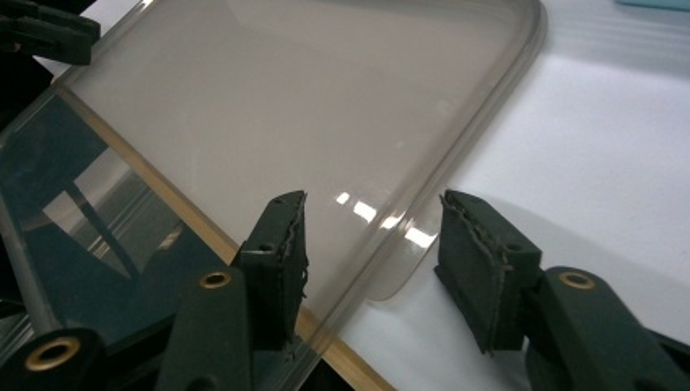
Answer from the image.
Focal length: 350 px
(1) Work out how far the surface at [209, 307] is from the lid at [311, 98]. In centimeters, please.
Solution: About 12.5 cm apart.
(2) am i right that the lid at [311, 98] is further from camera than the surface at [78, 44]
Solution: No
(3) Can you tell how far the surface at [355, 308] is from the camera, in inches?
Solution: About 4.3 in.
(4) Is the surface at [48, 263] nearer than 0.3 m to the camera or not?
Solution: Yes
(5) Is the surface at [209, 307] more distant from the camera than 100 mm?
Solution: No
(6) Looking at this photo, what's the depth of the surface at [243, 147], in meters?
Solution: Estimated at 0.167 m.
